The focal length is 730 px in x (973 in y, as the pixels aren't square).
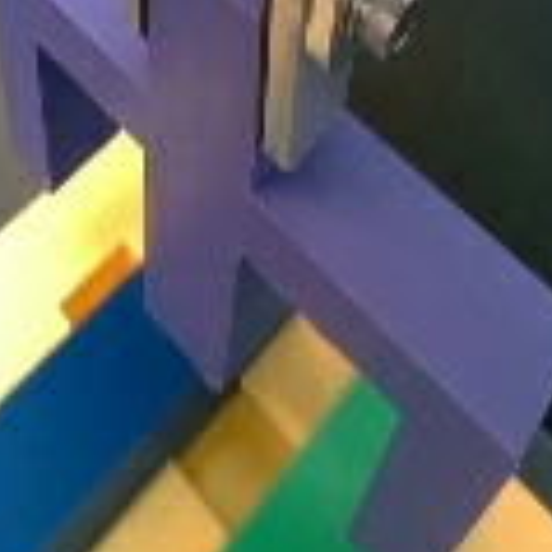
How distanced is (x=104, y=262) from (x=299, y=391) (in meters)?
0.083

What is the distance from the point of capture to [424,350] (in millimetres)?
141

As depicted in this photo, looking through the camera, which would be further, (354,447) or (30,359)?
(30,359)

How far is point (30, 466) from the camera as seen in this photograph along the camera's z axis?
0.208 metres

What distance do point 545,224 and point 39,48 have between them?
204 mm

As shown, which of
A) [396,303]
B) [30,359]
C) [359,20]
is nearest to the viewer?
[359,20]

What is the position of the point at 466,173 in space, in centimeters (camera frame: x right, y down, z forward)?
(7.9, -3.3, 31.2)

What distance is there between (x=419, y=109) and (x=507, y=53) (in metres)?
0.043

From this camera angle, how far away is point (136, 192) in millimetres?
291

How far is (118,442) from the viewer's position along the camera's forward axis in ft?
0.707

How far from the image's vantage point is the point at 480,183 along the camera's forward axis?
0.310 metres

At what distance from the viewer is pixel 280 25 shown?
0.118 meters

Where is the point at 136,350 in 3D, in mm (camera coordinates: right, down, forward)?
(-44, 18, 229)

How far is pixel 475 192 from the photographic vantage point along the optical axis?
0.312m

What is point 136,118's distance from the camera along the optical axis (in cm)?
16.7

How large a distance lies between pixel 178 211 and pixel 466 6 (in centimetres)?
16.5

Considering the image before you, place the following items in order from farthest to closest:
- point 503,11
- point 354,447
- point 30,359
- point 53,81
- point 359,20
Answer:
point 503,11
point 30,359
point 354,447
point 53,81
point 359,20

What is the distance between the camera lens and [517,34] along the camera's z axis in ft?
0.918

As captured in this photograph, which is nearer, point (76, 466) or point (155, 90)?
point (155, 90)

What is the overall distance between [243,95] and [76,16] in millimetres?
55

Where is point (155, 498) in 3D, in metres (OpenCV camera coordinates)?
(-0.040, 0.054, 0.237)

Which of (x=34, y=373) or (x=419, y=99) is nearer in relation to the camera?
(x=34, y=373)

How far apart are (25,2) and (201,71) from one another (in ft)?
0.214
